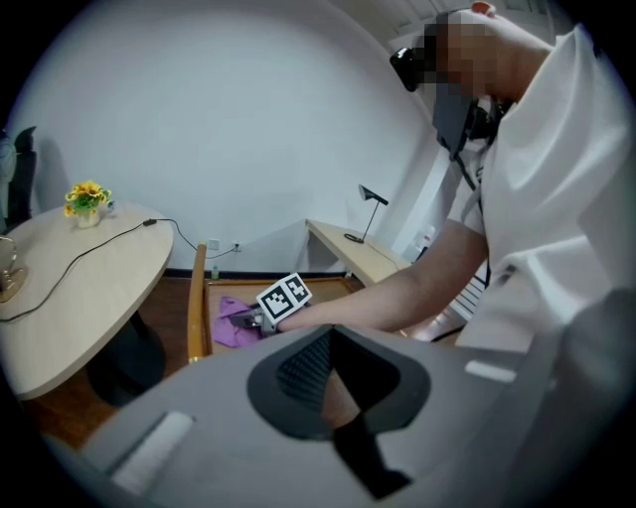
> the depth at the point at 261,284? Give it in meters. Use a full sentence.
The estimated depth of the point at 261,284 from the camera is 0.540 m.
> For this image, is the camera closer to the point at 337,116 or not, when compared with the cloth at 230,324?
No
> Does the gap between the lens and the point at 237,294 exceed 0.79 m?
No
> Check the photo: how much farther is the point at 405,233 than the point at 271,306? Give it in meters. Use a full sentence.
Along the optical axis, the point at 405,233 lies beyond the point at 271,306 by 1.713 m.
